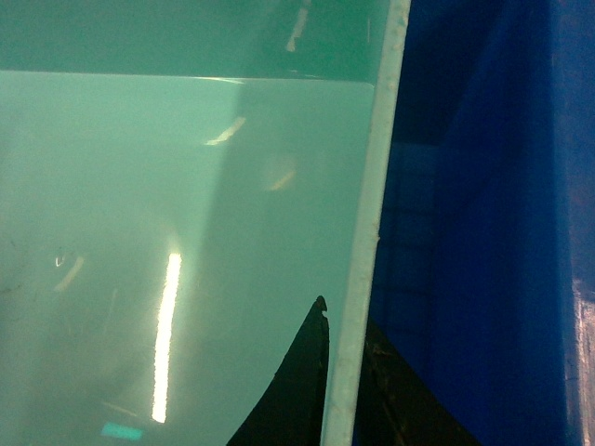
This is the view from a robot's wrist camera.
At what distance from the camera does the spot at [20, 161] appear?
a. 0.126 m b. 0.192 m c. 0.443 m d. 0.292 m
b
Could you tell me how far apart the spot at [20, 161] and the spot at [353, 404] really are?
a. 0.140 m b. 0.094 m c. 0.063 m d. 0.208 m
d
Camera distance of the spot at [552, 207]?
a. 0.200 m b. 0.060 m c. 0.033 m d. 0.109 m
d
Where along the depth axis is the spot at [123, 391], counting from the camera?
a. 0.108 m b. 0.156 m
b
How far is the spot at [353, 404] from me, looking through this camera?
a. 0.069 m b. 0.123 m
a
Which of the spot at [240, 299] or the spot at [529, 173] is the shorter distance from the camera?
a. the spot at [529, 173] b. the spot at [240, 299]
a
